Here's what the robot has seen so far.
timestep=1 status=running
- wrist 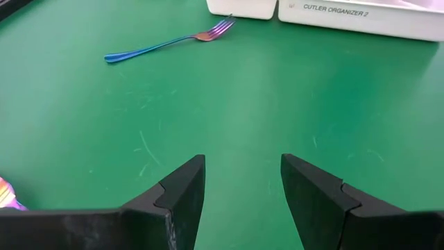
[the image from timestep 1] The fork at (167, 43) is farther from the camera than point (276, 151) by 10 centimetres.
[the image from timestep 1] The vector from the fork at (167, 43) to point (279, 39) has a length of 18 centimetres.
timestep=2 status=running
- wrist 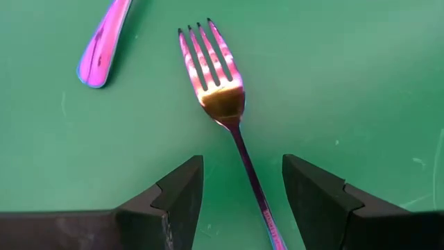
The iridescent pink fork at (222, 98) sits 13 centimetres from the camera.
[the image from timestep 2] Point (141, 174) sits 13 centimetres from the camera.
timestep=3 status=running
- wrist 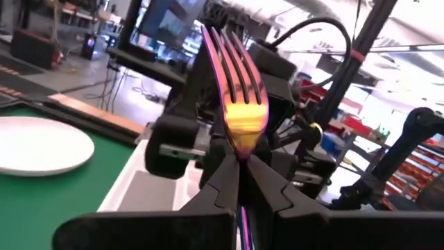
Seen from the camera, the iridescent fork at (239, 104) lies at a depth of 10 centimetres.
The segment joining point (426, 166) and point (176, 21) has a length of 410 centimetres.
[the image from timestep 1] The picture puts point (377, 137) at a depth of 25 centimetres.
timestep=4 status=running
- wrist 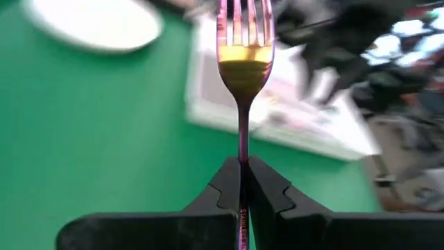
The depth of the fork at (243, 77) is 9 centimetres.
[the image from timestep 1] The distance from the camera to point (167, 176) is 8 centimetres.
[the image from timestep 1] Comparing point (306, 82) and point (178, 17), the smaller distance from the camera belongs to point (306, 82).
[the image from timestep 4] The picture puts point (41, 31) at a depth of 35 centimetres.
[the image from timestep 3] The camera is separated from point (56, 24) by 428 centimetres.
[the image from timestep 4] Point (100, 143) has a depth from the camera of 28 centimetres.
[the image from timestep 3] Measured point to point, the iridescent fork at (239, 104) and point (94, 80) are 483 centimetres apart.
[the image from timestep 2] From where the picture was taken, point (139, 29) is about 14 centimetres away.
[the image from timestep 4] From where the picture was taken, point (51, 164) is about 24 centimetres away.
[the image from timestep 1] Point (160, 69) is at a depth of 32 centimetres.
